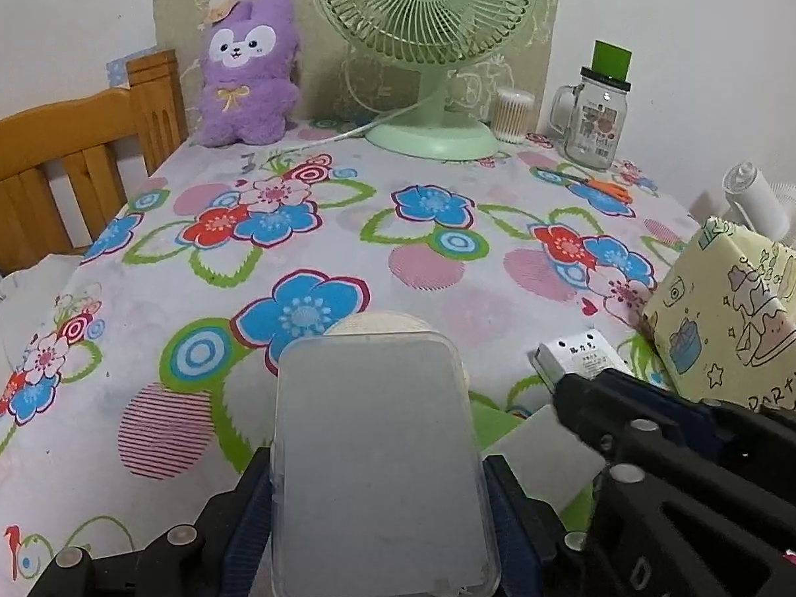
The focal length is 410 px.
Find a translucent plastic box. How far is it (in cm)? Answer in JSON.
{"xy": [382, 510], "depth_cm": 9.6}
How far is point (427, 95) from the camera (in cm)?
42.4
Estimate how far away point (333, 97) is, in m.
0.514
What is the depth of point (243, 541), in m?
0.077
